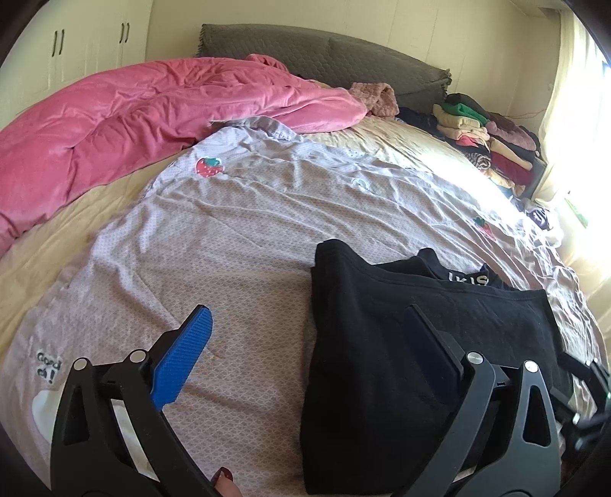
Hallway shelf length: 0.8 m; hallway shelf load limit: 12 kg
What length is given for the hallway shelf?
0.8 m

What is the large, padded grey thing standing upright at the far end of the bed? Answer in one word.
Headboard

Report the point-to-point distance between the wrinkled lilac sheet at <237, 229> and point <434, 386>. Tell me briefly.
Straight line: 24.8 cm.

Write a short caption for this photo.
Gripper jaws reach toward a dark garment laid out on an unmade bed.

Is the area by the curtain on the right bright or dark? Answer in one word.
Bright

